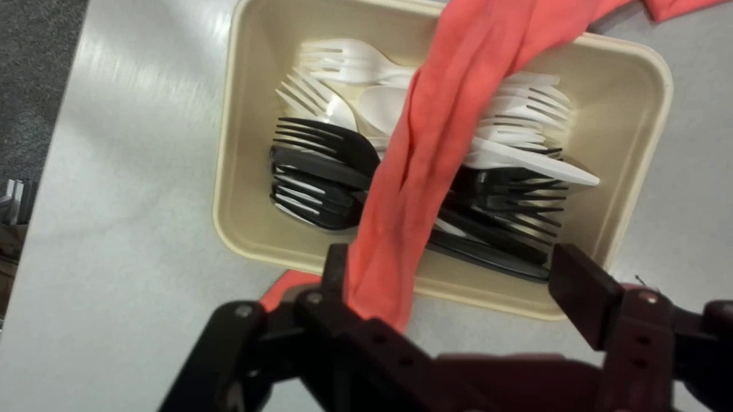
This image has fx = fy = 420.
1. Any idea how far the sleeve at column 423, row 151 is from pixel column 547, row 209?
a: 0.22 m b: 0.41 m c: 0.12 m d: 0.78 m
c
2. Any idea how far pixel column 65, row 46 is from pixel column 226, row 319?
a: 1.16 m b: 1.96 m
a
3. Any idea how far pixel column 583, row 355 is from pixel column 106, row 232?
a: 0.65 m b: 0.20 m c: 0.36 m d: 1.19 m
c
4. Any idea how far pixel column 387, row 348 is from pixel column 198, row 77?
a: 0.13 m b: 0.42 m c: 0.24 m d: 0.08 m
c
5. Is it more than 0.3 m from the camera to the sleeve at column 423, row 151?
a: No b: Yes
a
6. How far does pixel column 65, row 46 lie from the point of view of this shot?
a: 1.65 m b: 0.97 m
b
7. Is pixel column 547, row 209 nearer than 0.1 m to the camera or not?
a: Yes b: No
b
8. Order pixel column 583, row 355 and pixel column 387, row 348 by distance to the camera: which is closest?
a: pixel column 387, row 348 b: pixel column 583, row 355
a
